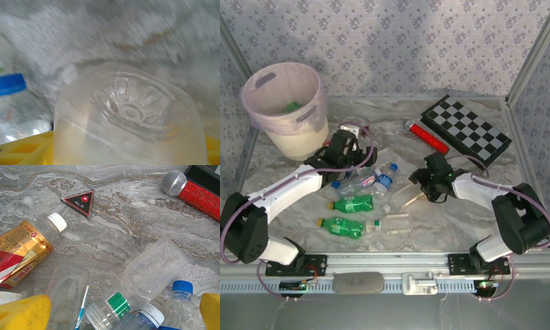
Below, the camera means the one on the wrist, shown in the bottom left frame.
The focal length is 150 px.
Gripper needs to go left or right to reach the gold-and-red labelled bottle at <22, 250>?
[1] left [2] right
1
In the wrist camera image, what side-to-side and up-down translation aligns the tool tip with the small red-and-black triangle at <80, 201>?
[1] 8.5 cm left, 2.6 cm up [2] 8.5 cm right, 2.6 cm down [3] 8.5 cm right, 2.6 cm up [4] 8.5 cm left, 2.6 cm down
1
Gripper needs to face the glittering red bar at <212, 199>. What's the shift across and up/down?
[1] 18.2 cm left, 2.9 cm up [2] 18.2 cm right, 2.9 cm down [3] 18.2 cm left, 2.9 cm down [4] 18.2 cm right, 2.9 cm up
4
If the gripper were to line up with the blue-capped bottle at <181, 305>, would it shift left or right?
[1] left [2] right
2
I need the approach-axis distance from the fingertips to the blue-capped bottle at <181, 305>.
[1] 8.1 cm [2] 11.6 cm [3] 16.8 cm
1
